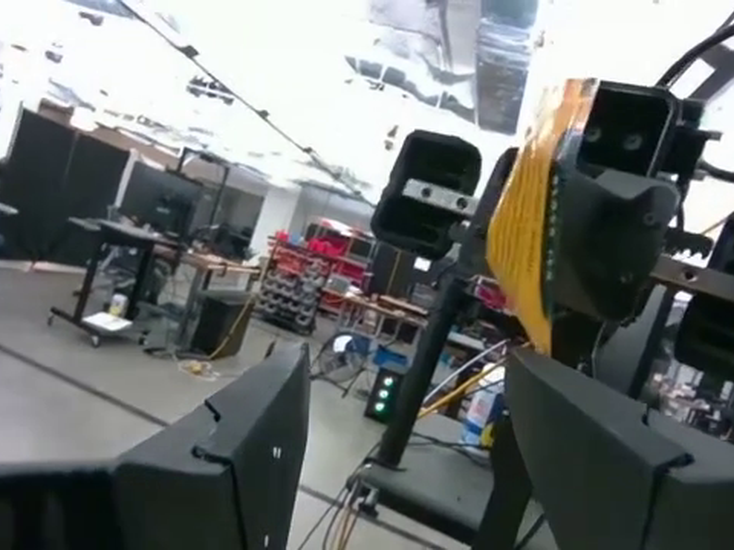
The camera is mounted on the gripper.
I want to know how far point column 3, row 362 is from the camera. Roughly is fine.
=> ~126 in.
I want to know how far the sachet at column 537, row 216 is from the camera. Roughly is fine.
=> ~5 in.
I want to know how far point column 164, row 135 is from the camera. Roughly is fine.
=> ~216 in.
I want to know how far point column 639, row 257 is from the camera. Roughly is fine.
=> ~7 in.
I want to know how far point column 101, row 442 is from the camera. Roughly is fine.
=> ~104 in.
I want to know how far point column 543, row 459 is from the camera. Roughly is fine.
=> ~3 in.
